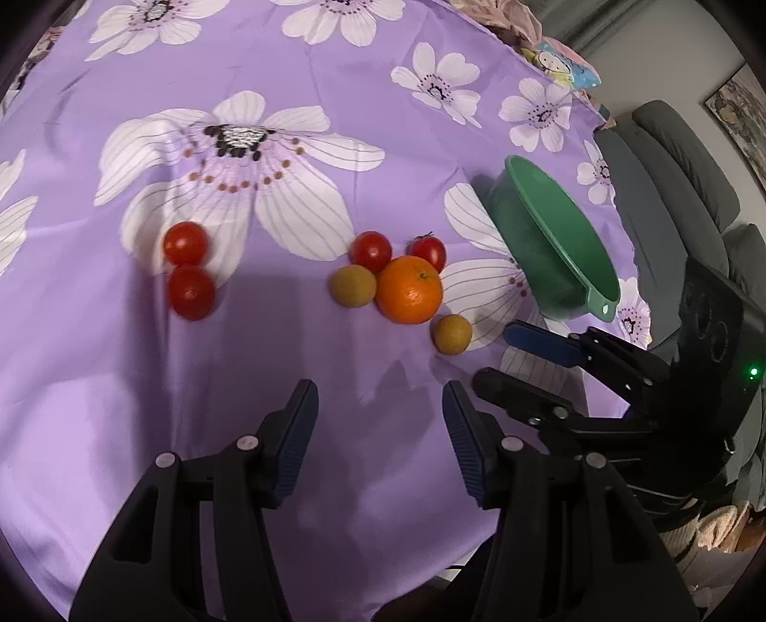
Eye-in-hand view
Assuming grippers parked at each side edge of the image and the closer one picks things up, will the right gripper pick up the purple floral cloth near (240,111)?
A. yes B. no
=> B
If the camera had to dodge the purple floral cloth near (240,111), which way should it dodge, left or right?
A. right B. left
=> A
